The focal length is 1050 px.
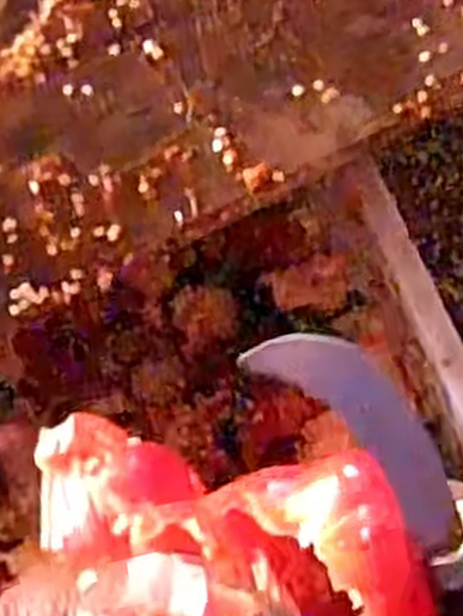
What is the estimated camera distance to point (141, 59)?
0.47 m

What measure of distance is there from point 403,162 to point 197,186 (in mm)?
409

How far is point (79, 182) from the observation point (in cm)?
47.1

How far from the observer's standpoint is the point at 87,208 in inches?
18.49

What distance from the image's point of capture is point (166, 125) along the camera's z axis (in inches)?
18.48

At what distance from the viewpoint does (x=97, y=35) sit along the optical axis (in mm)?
475

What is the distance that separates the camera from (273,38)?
47.0 centimetres

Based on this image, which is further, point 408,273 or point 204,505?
point 408,273

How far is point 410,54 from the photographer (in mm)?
465

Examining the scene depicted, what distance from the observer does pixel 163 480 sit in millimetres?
387

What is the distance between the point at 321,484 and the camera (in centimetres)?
33.0

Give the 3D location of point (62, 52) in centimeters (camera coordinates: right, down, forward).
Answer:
(-7.7, -11.7, 47.5)

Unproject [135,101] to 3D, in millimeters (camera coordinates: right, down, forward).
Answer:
(-43, -94, 472)

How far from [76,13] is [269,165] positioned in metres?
0.11

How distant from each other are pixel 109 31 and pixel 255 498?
9.47 inches

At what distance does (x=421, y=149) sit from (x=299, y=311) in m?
0.25

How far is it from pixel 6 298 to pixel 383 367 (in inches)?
10.11

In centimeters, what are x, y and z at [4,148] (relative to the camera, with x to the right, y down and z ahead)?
(-10.2, -7.2, 47.4)

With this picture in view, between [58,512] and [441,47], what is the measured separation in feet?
0.85
